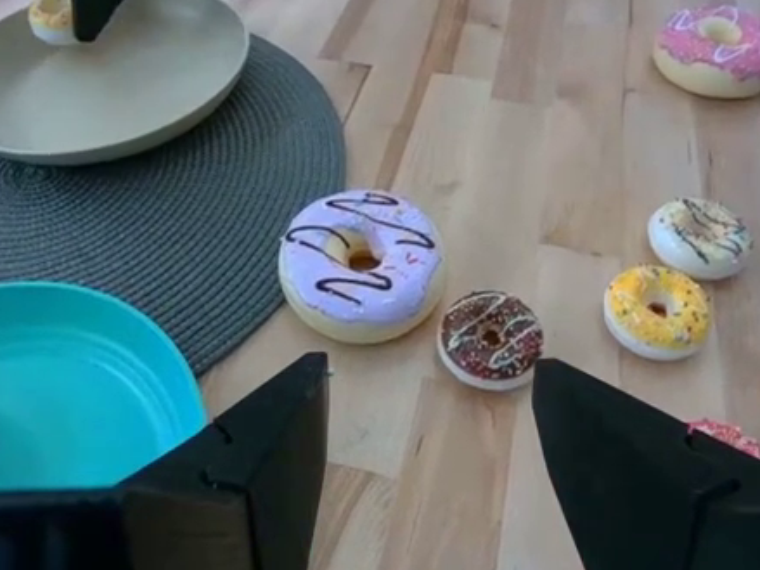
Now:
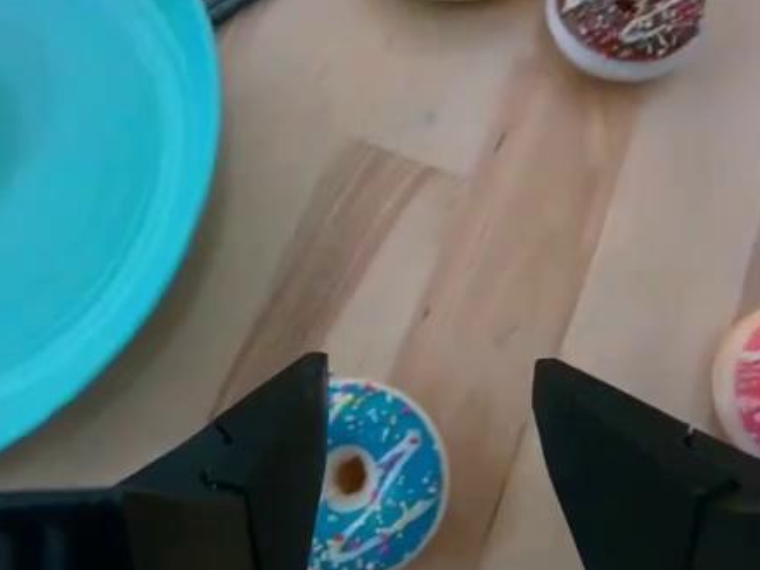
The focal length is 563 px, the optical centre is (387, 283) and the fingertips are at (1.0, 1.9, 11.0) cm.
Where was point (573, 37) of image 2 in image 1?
[458, 367]
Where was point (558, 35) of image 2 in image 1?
[448, 365]
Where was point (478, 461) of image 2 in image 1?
out of view
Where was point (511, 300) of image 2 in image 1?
out of view
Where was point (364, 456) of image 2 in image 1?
out of view
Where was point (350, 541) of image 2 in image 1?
out of view
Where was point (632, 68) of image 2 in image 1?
[503, 382]
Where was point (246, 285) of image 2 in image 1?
out of view
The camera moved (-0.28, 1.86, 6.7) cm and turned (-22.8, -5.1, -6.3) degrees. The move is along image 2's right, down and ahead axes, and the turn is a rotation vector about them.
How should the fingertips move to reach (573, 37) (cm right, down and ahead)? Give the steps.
In image 1: (458, 367)
Lens distortion: small
With the camera's turn undone = (458, 367) rotated by (22.8, 5.1, 6.3) degrees = (515, 150)
Shift in y = 150 - 37 = 113 px
Pixels from centre = 150 - 283 = -133 px
Depth = (focal length × move down - pixels from centre × move ahead) / shift = (563 × 1.86 - (-133) × 6.7) / 113 = (1047.18 - (-891.1)) / 113 = 1938.28 / 113 = 17.2 cm
Right of the camera = (x - centre x) × depth / focal length = (573 - 387) × 17.2 / 563 = 5.7 cm
Down from the camera = (y - centre y) × depth / focal length = (37 - 283) × 17.2 / 563 = -7.5 cm
From the fingertips = (right, down, depth) - fingertips = (5.7, -7.5, 17.2) - (1.0, 1.9, 11.0) = (4.7, -9.4, 6.2) cm
If I closed now, would that point be between the fingertips? no
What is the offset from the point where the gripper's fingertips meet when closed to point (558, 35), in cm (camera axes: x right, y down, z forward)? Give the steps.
In image 1: (448, 365)
Lens distortion: small
With the camera's turn undone = (448, 365) rotated by (22.8, 5.1, 6.3) degrees = (505, 147)
Shift in y = 147 - 35 = 112 px
Pixels from centre = 147 - 283 = -136 px
Depth = (focal length × move down - pixels from centre × move ahead) / shift = (563 × 1.86 - (-136) × 6.7) / 112 = (1047.18 - (-911.2)) / 112 = 1958.38 / 112 = 17.5 cm
Right of the camera = (x - centre x) × depth / focal length = (558 - 387) × 17.5 / 563 = 5.3 cm
Down from the camera = (y - centre y) × depth / focal length = (35 - 283) × 17.5 / 563 = -7.7 cm
From the fingertips = (right, down, depth) - fingertips = (5.3, -7.7, 17.5) - (1.0, 1.9, 11.0) = (4.3, -9.6, 6.5) cm
If I closed now, would that point be between the fingertips? no
